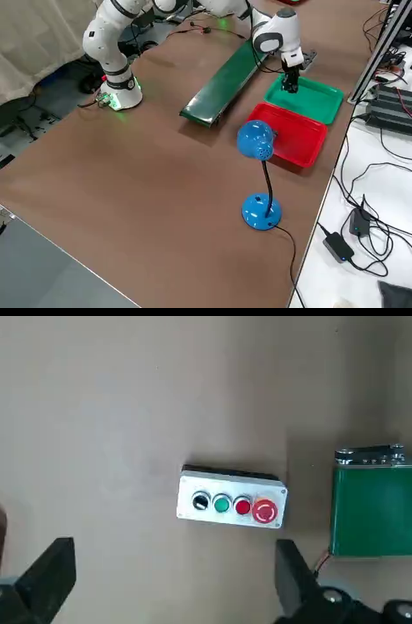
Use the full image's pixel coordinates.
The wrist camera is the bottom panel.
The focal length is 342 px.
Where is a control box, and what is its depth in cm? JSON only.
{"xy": [231, 500], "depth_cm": 53.5}
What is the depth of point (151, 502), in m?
0.610
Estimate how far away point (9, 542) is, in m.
0.623
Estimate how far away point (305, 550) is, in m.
0.628
